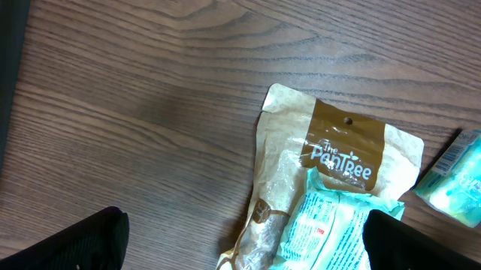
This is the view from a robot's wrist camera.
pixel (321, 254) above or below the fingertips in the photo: Below.
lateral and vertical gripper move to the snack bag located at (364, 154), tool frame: 107 mm right and 35 mm down.
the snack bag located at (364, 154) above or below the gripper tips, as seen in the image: Above.
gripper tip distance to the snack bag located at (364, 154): 157 mm.
